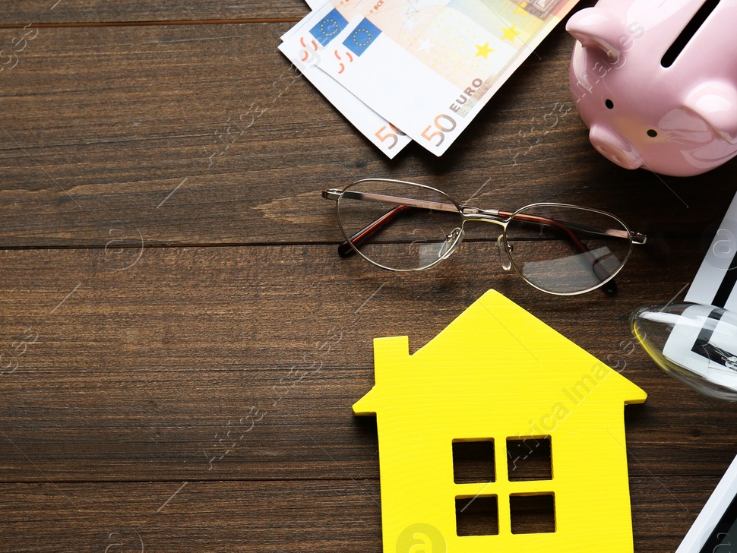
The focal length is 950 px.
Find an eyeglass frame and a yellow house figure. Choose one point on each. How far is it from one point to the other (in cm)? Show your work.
Eyeglass frame: at (472, 216), depth: about 42.2 cm
Yellow house figure: at (500, 413), depth: about 41.1 cm
Offset in the image plane: about 8.8 cm
Depth offset = 42.2 - 41.1 = 1.1 cm
Total distance = sqrt(offset in the image plane^2 + depth offset^2) = sqrt(8.8^2 + 1.1^2) = 8.9 cm
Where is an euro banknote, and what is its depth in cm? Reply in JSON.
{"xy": [333, 90], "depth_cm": 42.9}
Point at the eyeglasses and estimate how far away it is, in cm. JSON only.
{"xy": [519, 241], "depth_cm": 42.2}
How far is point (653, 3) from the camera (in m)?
0.363
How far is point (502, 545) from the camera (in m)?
0.405
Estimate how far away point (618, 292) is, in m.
0.420
